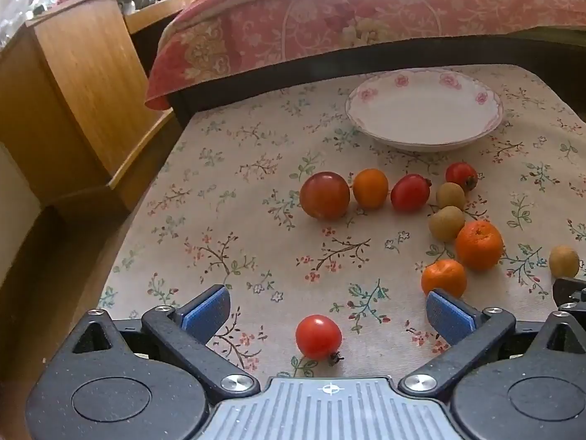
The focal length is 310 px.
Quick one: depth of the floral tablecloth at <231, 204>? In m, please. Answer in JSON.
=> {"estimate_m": 0.310}
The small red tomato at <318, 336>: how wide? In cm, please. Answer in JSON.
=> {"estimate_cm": 3.0}
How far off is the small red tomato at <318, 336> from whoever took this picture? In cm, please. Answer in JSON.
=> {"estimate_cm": 18.2}
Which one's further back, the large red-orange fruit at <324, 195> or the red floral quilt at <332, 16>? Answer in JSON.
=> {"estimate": "red floral quilt"}
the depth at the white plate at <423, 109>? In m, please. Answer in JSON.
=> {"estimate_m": 0.356}
